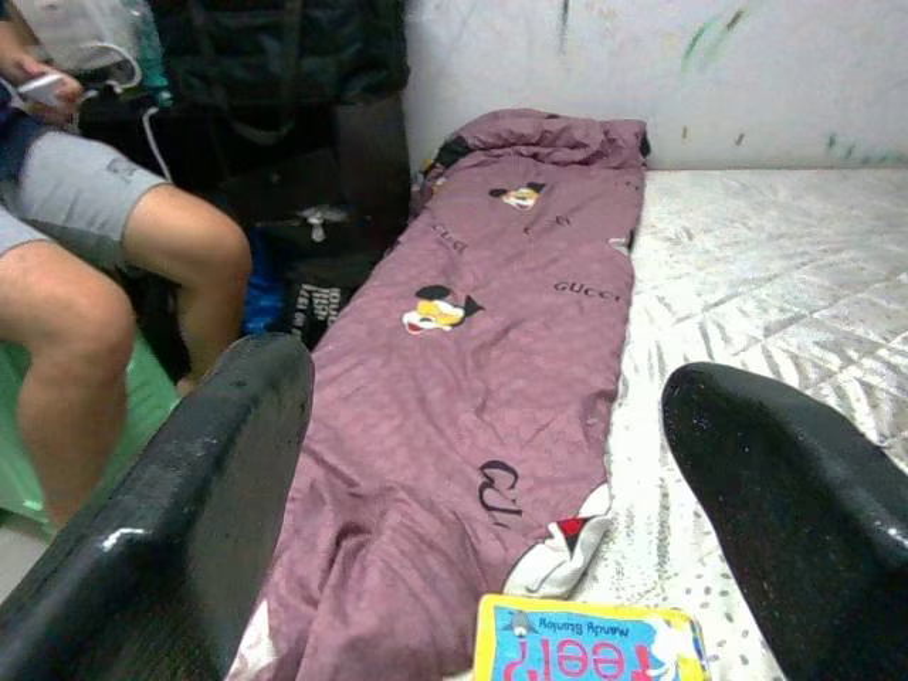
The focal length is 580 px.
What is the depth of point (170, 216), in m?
0.879
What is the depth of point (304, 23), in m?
0.993
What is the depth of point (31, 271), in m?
0.707
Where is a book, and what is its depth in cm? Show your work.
Position in the image: (590, 647)
Edges: (475, 637), (701, 637)
Size in the image = 701 - 475 = 226 px
Real size ≈ 16.8 cm
Distance = focal length · real size / size in the image = 580 · 16.8 / 226 = 43.1 cm
